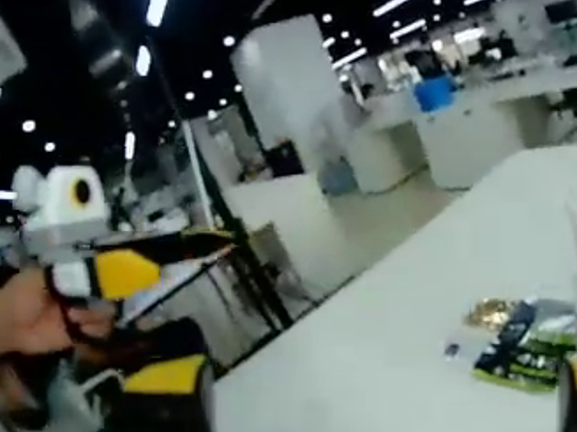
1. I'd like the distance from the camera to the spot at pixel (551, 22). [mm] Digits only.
3510
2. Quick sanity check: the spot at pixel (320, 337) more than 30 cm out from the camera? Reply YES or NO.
YES
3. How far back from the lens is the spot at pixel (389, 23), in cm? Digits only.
487.5
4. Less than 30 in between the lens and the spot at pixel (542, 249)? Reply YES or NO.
YES
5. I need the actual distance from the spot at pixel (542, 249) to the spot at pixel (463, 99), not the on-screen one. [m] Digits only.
2.611
